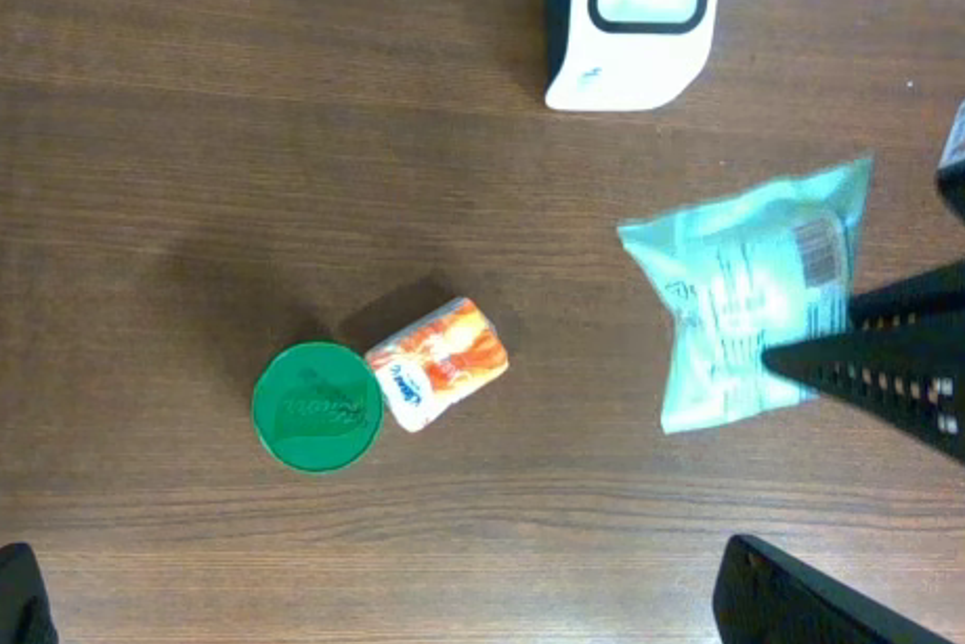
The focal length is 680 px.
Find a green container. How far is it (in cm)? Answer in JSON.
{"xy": [315, 391], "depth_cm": 34.0}
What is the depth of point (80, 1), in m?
0.411
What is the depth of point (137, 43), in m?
0.415
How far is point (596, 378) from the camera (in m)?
0.450
